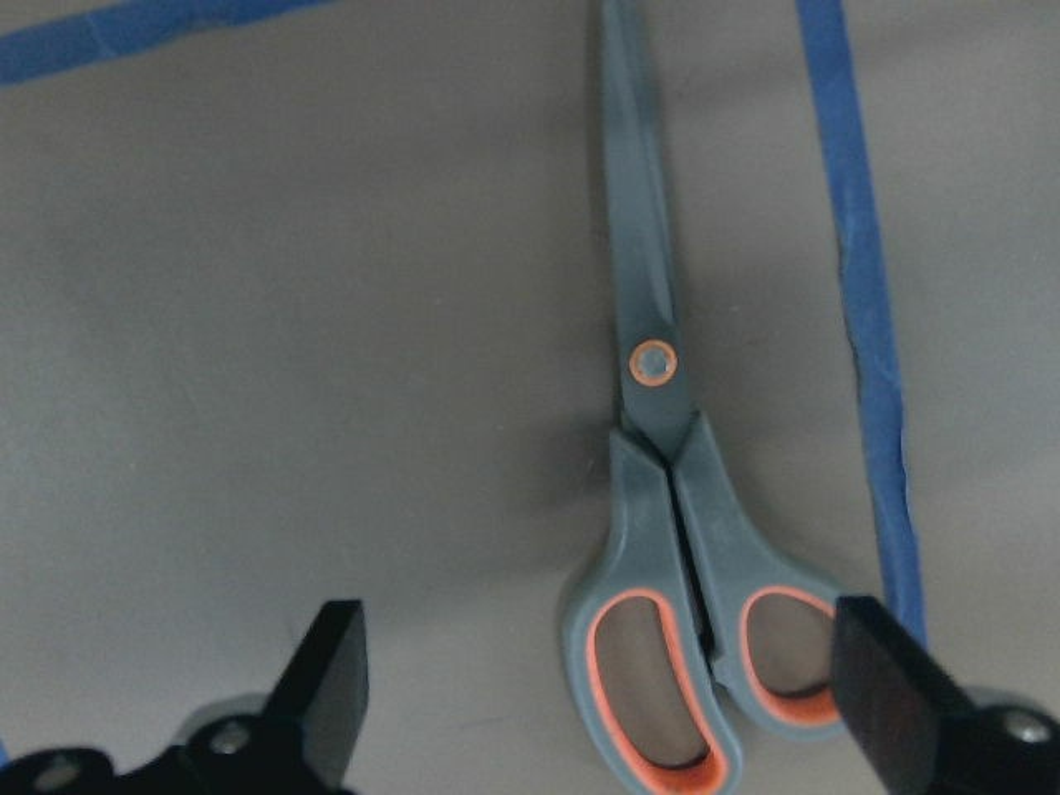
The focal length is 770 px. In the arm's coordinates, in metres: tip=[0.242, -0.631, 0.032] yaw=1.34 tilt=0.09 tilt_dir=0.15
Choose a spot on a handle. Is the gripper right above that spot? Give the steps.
Handle: pixel (638, 567)
Spot straight below the gripper: (580, 610)
Offset right in the picture ≈ 0.015 m
Offset up in the picture ≈ 0.012 m
Picture right, in the arm's axes = (cos(yaw), sin(yaw)) = (cos(1.34), sin(1.34)) = (0.229, 0.973)
Picture up, in the arm's axes = (-sin(yaw), cos(yaw)) = (-0.973, 0.229)
Move = offset right × picture right + offset up × picture up = 0.015 × (0.229, 0.973) + 0.012 × (-0.973, 0.229) = (-0.008, 0.017) m
Goal = tip + move = (0.242, -0.631) + (-0.008, 0.017) = (0.234, -0.614) m
Distance to move = √((-0.008)² + 0.017²) = 0.019 m
Lined up (within 0.02 m)? 0.019 < 0.02, so yes
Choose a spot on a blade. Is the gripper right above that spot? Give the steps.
Blade: pixel (660, 409)
Spot straight below the gripper: (580, 610)
Offset right in the picture ≈ 0.019 m
Offset up in the picture ≈ 0.051 m
Picture right, in the arm's axes = (cos(yaw), sin(yaw)) = (cos(1.34), sin(1.34)) = (0.229, 0.973)
Picture up, in the arm's axes = (-sin(yaw), cos(yaw)) = (-0.973, 0.229)
Move = offset right × picture right + offset up × picture up = 0.019 × (0.229, 0.973) + 0.051 × (-0.973, 0.229) = (-0.045, 0.030) m
Goal = tip + move = (0.242, -0.631) + (-0.045, 0.030) = (0.197, -0.601) m
Distance to move = √((-0.045)² + 0.030²) = 0.054 m
Lined up (within 0.02 m)? 0.054 ≥ 0.02, so no
